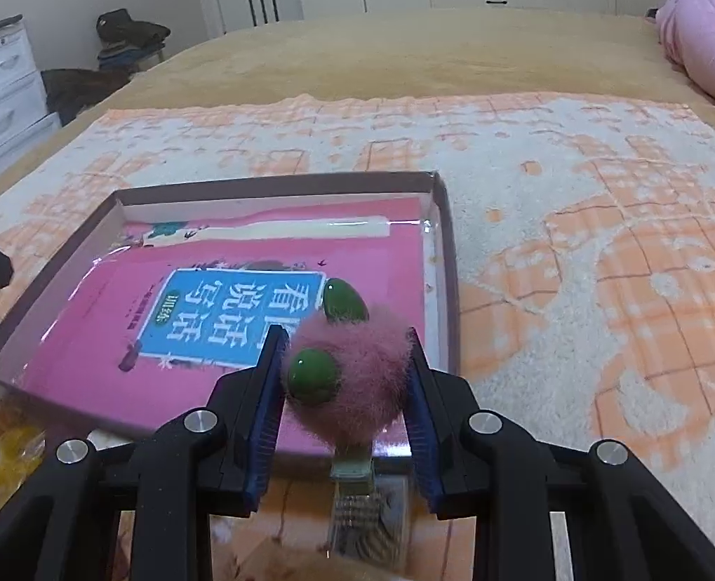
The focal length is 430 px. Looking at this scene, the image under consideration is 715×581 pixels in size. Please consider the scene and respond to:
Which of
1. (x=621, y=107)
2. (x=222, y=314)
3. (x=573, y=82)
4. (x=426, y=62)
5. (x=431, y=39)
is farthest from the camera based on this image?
(x=431, y=39)

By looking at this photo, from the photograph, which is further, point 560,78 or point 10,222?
point 560,78

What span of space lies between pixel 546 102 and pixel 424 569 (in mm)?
549

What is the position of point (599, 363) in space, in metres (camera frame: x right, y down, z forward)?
(0.133, 0.044, 0.210)

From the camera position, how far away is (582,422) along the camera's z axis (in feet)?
0.616

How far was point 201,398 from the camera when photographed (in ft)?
0.755

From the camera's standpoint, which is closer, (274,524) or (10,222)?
(274,524)

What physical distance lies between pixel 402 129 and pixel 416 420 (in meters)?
0.413

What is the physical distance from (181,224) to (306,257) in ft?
0.456

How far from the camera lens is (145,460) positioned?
2.53 inches

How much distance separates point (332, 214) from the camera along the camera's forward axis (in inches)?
13.42

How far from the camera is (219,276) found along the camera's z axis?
30.4 centimetres

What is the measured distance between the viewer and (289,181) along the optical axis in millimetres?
338

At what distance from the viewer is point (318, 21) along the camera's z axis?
131.0 centimetres

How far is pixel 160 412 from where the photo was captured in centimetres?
22.3

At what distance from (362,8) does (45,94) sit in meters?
1.842

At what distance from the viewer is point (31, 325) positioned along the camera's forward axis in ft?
0.855

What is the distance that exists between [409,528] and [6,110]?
1.735m

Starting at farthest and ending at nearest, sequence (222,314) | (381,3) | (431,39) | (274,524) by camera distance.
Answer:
(381,3) > (431,39) > (222,314) > (274,524)

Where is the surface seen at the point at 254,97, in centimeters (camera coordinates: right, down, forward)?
(-16.6, -30.7, 63.0)

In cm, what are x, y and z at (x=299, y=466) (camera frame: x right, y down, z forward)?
(-2.4, 7.7, 17.4)

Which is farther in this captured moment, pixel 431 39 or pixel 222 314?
pixel 431 39

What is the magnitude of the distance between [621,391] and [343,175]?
0.250 m
